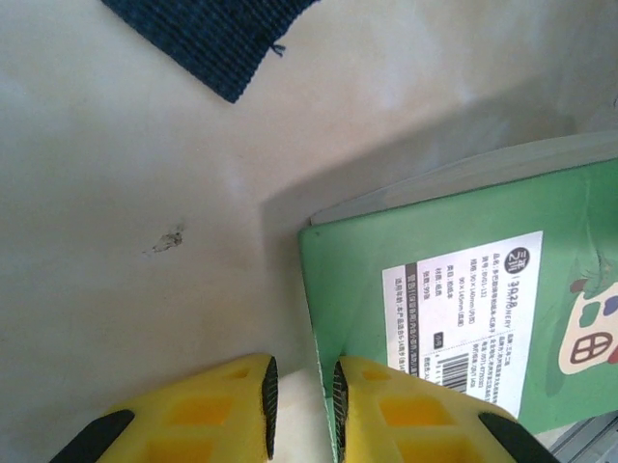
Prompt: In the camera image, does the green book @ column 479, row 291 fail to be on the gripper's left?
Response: yes

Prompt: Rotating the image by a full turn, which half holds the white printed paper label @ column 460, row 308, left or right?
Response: right

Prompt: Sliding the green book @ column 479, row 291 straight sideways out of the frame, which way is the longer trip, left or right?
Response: left

